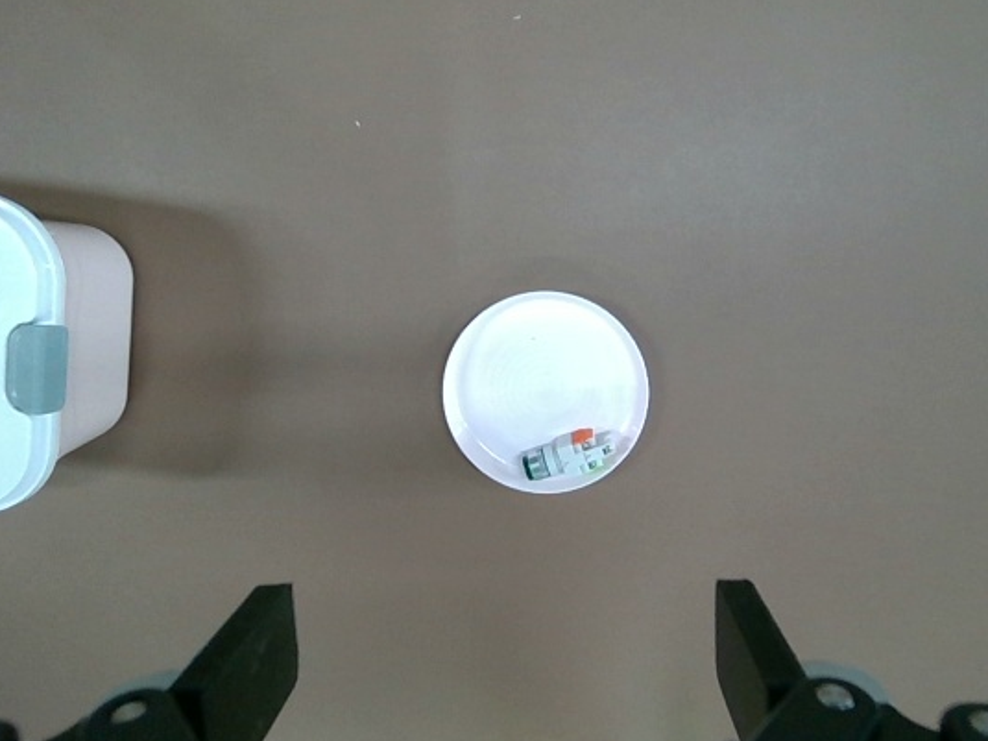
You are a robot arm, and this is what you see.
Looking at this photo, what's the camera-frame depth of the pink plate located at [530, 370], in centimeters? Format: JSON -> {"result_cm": 65.3}
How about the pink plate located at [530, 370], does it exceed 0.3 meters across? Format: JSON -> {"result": false}
